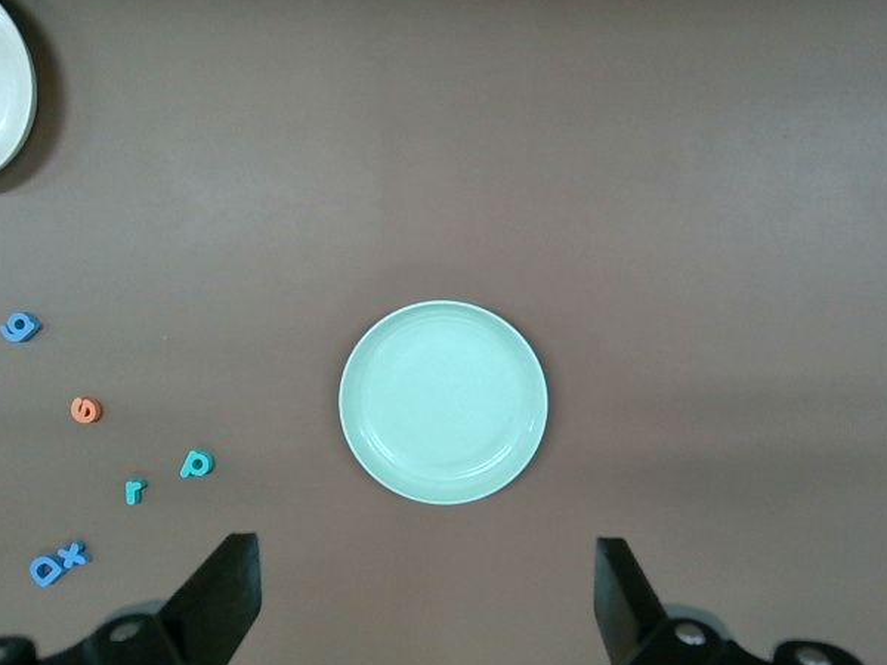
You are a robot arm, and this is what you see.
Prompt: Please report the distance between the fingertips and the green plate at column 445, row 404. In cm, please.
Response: 39.9

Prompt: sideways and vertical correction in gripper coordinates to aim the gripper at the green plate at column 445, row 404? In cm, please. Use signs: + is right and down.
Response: (-1.0, 4.7)

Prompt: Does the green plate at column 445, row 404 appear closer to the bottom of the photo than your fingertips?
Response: no

